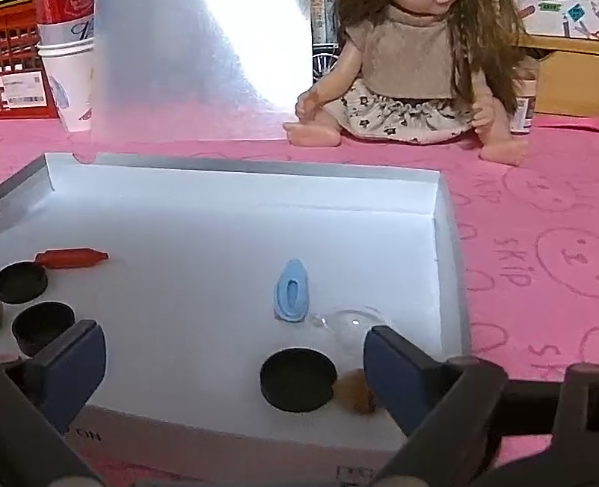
Which is the closer of the two, point [597, 239] or point [460, 19]? Use a full sentence.
Measured from the camera, the closer of point [597, 239] and point [460, 19] is point [597, 239].
Guess how far point [392, 195] is from the lens. (in centimeters) Use a full sentence.
The range from the camera to point [392, 195] is 36.9 centimeters.
What is the Euclidean distance between point [9, 473] and point [597, 239]? (in centimeters) Tell me briefly.
Straight-line distance, point [9, 473] to point [597, 239]: 37.7 centimeters.
Range to point [449, 299]? (in centimeters) Use a full sentence.
The estimated depth of point [449, 299] from the camera is 26.8 centimeters.
What's the as-the-crow-flies distance from point [392, 195] to point [87, 261]? (in centimeters) Use a full sentence.
Between point [392, 195] and point [87, 261], the distance is 20.0 centimeters.
Work out how far point [268, 118] is from point [449, 299]. (in centimeters) Use a full sentence.
The actual distance between point [268, 118] and point [449, 299] is close to 31.2 centimeters.
What's the depth to point [9, 473]? (in centimeters) Use a full sentence.
The distance between the camera and point [9, 473] comes out to 6.1 centimeters.
